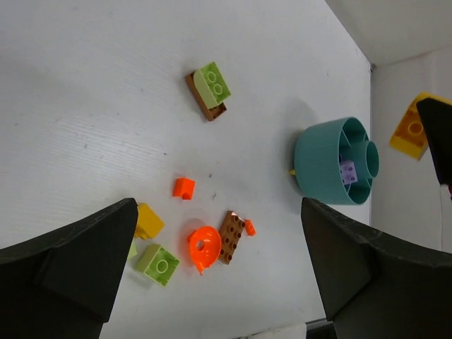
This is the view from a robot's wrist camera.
To put the lime green brick seen at <157, 264> where the small round teal divided bowl seen at <330, 141> is, should it go right or left in the photo?
right
Locate the small round teal divided bowl seen at <330, 141> first; is the yellow brick seen at <150, 224> on its left or right side in the image?
left
Would getting the lime green brick seen at <157, 264> to the small round teal divided bowl seen at <330, 141> involve moving it closer to the camera or farther from the camera?
farther
With respect to the picture, does the small round teal divided bowl seen at <330, 141> head down or up to reach the lime green brick seen at <157, 264>?
down
If someone slid the yellow brick seen at <150, 224> over to the small round teal divided bowl seen at <330, 141>, would it travel up or down in the frame?
up
